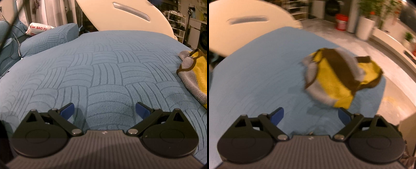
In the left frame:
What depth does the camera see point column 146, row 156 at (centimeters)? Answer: Approximately 3.7 centimeters.
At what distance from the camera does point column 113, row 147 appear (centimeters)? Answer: Point column 113, row 147 sits about 4.6 centimeters away.
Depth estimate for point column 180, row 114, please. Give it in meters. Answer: Maybe 0.068 meters.
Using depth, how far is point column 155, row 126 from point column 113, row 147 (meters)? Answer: Roughly 0.036 meters.
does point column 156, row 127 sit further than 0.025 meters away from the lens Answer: yes
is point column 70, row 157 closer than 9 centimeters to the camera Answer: yes
